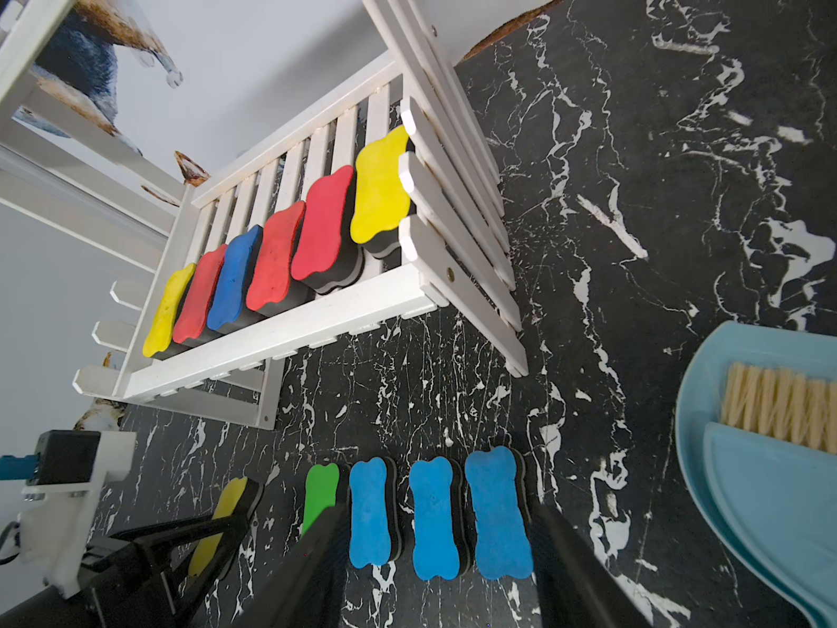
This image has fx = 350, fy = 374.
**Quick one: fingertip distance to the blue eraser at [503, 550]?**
0.16 meters

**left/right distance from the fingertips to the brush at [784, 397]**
0.18 meters right

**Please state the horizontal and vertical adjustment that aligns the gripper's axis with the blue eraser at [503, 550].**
0.04 meters right, 0.13 meters down

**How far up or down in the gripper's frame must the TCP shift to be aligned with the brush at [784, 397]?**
0.03 meters down

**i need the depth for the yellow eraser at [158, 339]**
0.26 meters

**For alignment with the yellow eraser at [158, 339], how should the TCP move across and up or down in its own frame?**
0.21 meters left, 0.04 meters down

